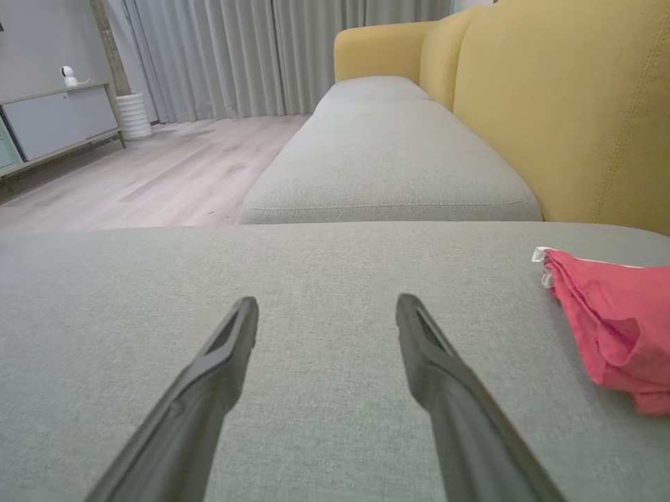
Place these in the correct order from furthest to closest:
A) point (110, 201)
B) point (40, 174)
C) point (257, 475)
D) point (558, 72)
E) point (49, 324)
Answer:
point (40, 174), point (110, 201), point (558, 72), point (49, 324), point (257, 475)

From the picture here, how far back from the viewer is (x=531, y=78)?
72.8 cm

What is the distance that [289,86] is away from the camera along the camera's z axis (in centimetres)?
355.2

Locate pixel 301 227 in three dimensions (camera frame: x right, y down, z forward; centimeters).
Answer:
(-4.6, -3.1, 46.1)

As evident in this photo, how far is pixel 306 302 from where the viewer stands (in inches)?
11.59

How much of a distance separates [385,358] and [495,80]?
963 millimetres

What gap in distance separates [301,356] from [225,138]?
9.588 feet

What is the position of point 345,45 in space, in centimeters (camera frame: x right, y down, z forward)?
(7.5, -147.3, 257.1)

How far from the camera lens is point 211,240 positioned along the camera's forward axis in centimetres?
42.5

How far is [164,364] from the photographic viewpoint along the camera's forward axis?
242 mm

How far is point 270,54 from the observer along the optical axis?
3.436 meters

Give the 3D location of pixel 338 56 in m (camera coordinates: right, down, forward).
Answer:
(0.020, -1.431, 2.627)

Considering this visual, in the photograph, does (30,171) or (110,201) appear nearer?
(110,201)

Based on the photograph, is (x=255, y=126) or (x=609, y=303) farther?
(x=255, y=126)

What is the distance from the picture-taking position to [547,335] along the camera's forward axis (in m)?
0.254

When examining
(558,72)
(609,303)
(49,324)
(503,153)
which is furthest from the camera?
(503,153)

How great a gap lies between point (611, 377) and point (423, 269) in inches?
6.66

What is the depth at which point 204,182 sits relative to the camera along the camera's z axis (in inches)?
74.44

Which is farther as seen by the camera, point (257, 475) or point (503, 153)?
point (503, 153)

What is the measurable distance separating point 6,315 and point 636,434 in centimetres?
50.7

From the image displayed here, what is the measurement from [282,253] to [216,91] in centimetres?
382.9

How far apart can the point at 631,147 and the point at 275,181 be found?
1.851 ft

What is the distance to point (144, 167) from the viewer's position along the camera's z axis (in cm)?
223.4
